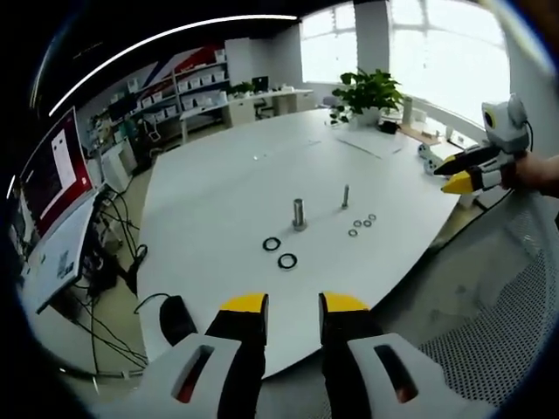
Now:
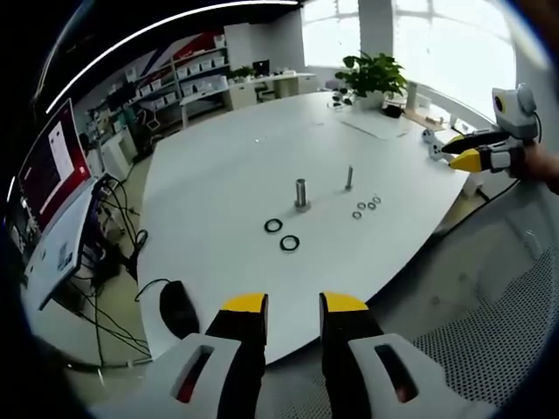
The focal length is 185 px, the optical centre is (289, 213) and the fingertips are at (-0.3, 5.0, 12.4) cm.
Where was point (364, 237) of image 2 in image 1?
[360, 254]
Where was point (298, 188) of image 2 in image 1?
[295, 207]
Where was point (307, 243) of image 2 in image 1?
[304, 261]
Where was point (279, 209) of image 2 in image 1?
[276, 228]
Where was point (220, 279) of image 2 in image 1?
[219, 295]
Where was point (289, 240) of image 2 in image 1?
[287, 258]
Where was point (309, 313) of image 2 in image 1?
[309, 325]
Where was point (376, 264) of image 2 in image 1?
[372, 279]
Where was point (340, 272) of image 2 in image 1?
[337, 288]
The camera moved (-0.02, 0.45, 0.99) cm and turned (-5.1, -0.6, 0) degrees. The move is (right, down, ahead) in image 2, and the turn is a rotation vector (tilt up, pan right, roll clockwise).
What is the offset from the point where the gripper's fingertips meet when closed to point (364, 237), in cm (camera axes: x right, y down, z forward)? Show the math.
Match in image 1: (360, 254)
Lens distortion: small
With the camera's turn undone = (360, 254) rotated by (5.1, 0.6, 0) degrees = (361, 237)
Shift in x = 361 - 364 = -3 px, too small to triangulate
Estimated depth ≈ 31.4 cm
Right of the camera ≈ 13.6 cm
Down from the camera ≈ 4.5 cm
Offset = (right, down, depth) - fingertips = (13.6, 4.5, 31.4) - (-0.3, 5.0, 12.4) = (13.9, -0.5, 19.0) cm
Would the fingertips close on that exact spot? no
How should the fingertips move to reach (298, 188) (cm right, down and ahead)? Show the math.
Match in image 1: (295, 207)
Lens distortion: small
With the camera's turn undone = (295, 207) rotated by (5.1, 0.6, 0) degrees = (297, 190)
Shift in y = 190 - 188 = 2 px, too small to triangulate
Estimated depth ≈ 34.0 cm
Right of the camera = (x - centre x) × depth / focal length = (298 - 289) × 34.0 / 185 = 1.7 cm
Down from the camera = (y - centre y) × depth / focal length = (188 - 213) × 34.0 / 185 = -4.6 cm
Offset = (right, down, depth) - fingertips = (1.7, -4.6, 34.0) - (-0.3, 5.0, 12.4) = (2.0, -9.6, 21.6) cm
Would the fingertips close on that exact spot? no
